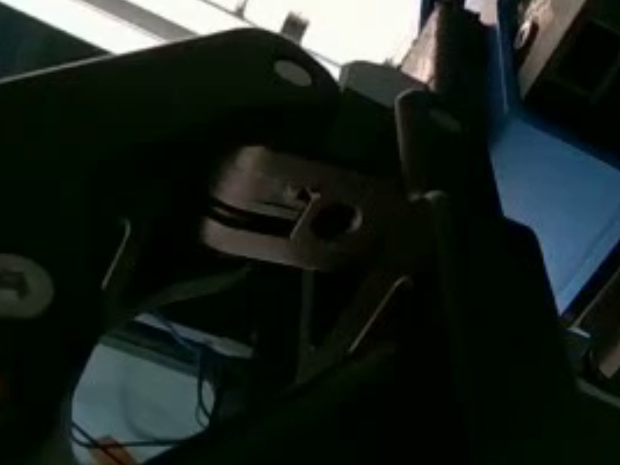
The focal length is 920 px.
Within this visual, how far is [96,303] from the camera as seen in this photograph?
7.9cm

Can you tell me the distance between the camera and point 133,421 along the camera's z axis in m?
1.474

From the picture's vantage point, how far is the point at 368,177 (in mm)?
108

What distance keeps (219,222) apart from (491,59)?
53mm

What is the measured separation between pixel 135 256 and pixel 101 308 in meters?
0.023

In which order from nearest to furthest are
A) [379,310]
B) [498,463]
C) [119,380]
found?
[498,463], [379,310], [119,380]

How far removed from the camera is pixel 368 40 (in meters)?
0.344

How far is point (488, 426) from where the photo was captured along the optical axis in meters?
0.071

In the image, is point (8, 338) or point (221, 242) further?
point (221, 242)

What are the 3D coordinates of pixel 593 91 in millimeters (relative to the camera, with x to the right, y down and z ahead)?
(38, -19, 118)

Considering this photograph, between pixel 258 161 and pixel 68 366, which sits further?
pixel 258 161

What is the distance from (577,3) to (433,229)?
0.143ft

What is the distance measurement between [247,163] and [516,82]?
0.044 m

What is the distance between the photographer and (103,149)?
3.58 inches

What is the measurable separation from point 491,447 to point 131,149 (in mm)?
46

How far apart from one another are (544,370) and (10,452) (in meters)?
0.043

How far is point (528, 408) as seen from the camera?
0.074 m

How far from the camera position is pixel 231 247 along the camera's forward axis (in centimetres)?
10.9

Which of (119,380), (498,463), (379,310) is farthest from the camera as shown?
(119,380)

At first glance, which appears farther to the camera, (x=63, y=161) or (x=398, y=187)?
(x=398, y=187)

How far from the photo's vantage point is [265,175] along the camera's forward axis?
10.6 cm

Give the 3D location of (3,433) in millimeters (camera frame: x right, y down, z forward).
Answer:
(-22, 15, 73)

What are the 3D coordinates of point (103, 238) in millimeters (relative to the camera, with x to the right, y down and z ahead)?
(-18, 0, 88)
